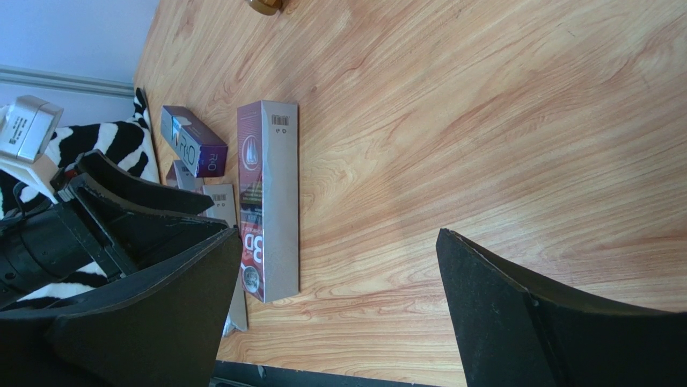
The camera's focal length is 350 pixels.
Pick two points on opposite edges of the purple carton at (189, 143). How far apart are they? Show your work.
Real span ≈ 6.1 cm
Endpoints: (177, 154), (208, 128)
Span in the image = √((208 - 177)² + (154 - 128)²) = 40 px
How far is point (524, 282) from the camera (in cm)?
8.4
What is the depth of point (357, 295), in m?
0.296
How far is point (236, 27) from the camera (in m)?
0.446
